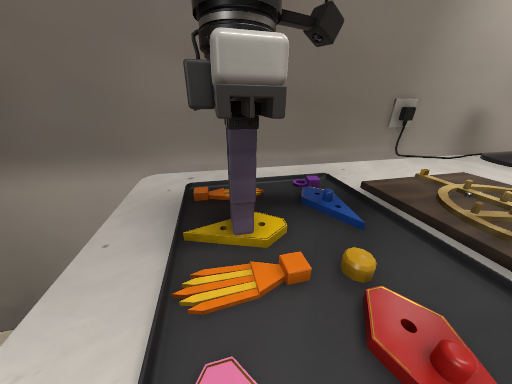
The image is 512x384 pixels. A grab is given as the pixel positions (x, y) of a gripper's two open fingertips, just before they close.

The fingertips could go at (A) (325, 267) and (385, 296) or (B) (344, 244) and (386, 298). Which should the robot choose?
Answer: B

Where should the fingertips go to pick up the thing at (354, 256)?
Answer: [[330, 257], [387, 280]]

